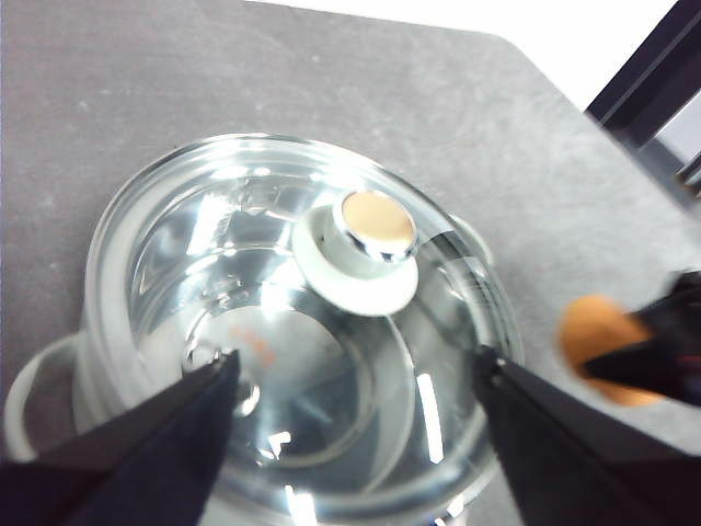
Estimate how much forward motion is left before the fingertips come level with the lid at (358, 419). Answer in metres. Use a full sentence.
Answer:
The forward offset of the lid at (358, 419) from the gripper's fingertips along the gripper's axis is 0.186 m.
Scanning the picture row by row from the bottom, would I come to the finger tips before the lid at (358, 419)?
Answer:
No.
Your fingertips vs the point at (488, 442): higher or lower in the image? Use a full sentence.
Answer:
In the image, the fingertips appear higher than the point at (488, 442).
